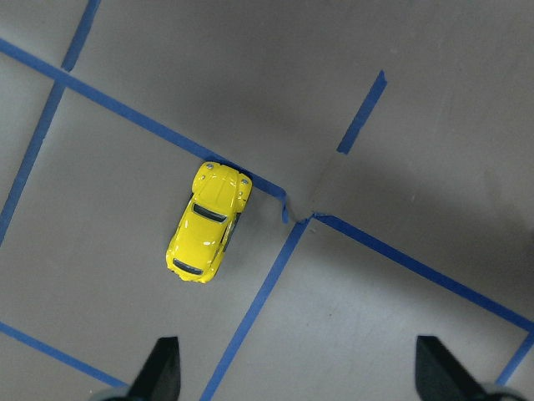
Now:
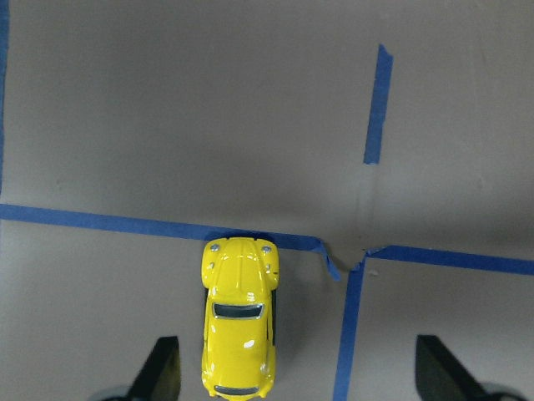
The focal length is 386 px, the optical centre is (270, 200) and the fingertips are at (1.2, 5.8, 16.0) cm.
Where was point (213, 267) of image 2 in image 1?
[203, 179]
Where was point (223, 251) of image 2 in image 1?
[214, 171]
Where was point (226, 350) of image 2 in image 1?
[190, 239]
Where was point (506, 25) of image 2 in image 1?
[476, 91]
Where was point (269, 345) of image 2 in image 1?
[220, 247]
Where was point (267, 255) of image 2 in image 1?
[243, 185]
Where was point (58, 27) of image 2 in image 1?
out of view
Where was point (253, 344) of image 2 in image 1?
[209, 244]
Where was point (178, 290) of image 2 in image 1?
[172, 186]
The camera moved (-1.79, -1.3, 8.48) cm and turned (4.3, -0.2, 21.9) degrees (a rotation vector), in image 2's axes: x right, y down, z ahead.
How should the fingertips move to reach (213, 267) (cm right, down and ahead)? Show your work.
Match in image 1: (203, 179)
Lens distortion: small
Corrected for the turn = (203, 179) rotated by (-4.3, 0.2, -21.9) degrees = (207, 234)
Disparity in y = 234 - 267 = -33 px
Pixels from centre = 234 - 200 = 34 px
Depth = (focal length · move down - pixels from centre · move ahead) / disparity = (386 · (-1.3) - 34 · 8.48) / (-33) = (-501.8 - 288.32) / (-33) = -790.12 / (-33) = 23.9 cm
Right of the camera = (x - centre x) · depth / focal length = (213 - 270) · 23.9 / 386 = -3.5 cm
Down from the camera = (y - centre y) · depth / focal length = (267 - 200) · 23.9 / 386 = 4.1 cm
Offset = (right, down, depth) - fingertips = (-3.5, 4.1, 23.9) - (1.2, 5.8, 16.0) = (-4.7, -1.7, 7.9) cm
Is that point where the fingertips would close? no
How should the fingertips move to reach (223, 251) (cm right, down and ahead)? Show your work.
Match in image 1: (214, 171)
Lens distortion: small
Corrected for the turn = (214, 171) rotated by (-4.3, 0.2, -21.9) degrees = (214, 222)
Disparity in y = 222 - 251 = -29 px
Pixels from centre = 222 - 200 = 22 px
Depth = (focal length · move down - pixels from centre · move ahead) / disparity = (386 · (-1.3) - 22 · 8.48) / (-29) = (-501.8 - 186.56) / (-29) = -688.36 / (-29) = 23.7 cm
Right of the camera = (x - centre x) · depth / focal length = (223 - 270) · 23.7 / 386 = -2.9 cm
Down from the camera = (y - centre y) · depth / focal length = (251 - 200) · 23.7 / 386 = 3.1 cm
Offset = (right, down, depth) - fingertips = (-2.9, 3.1, 23.7) - (1.2, 5.8, 16.0) = (-4.1, -2.7, 7.7) cm
Is that point where the fingertips would close? no
